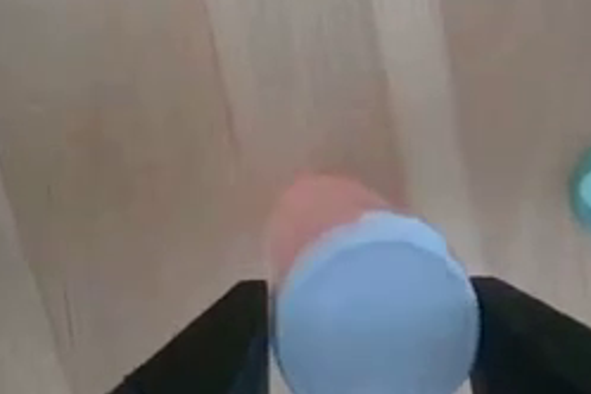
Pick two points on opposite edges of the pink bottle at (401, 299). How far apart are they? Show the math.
Actual size ≈ 2.5 cm
Opposite edges: (276, 306), (475, 296)
Apparent size = sqrt((475 - 276)^2 + (306 - 296)^2) = 199 px
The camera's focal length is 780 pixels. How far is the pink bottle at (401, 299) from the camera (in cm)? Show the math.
Depth = focal length * actual size / apparent size = 780 * 2.5 / 199 = 9.8 cm
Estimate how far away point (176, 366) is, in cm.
7.8
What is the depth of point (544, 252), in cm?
17.1
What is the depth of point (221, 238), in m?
0.163
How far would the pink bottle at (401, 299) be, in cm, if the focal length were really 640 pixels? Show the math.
Depth = focal length * actual size / apparent size = 640 * 2.5 / 199 = 8.0 cm
